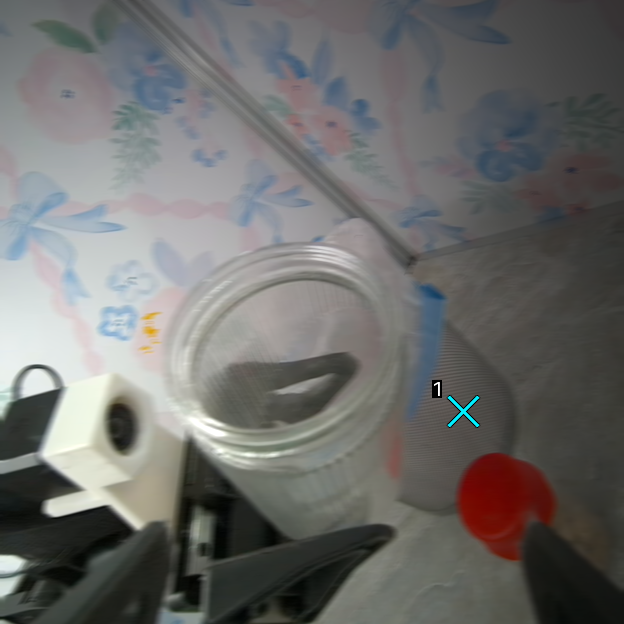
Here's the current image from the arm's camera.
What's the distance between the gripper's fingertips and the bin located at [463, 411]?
33.2cm

